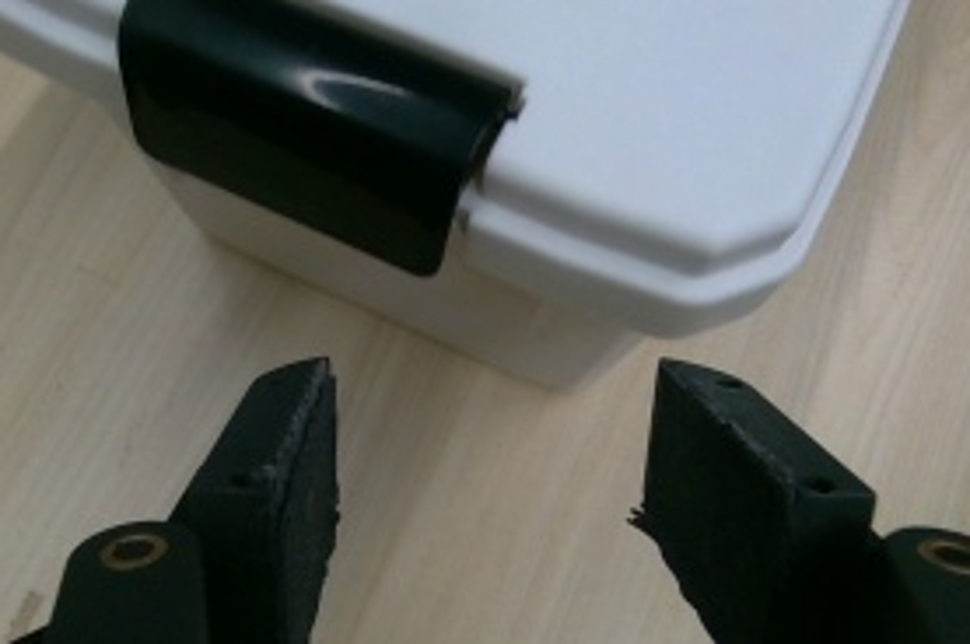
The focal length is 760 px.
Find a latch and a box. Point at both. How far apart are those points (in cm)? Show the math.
Latch: at (316, 110), depth ≈ 13.0 cm
Box: at (663, 106), depth ≈ 12.9 cm
Difference across the image ≈ 5.9 cm
Depth difference = 13.0 - 12.9 = 0.1 cm
Distance = sqrt(difference across the image^2 + depth difference^2) = sqrt(5.9^2 + 0.1^2) = 5.9 cm
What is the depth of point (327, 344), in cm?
26.8
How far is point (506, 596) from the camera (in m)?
0.246
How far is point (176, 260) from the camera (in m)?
0.276
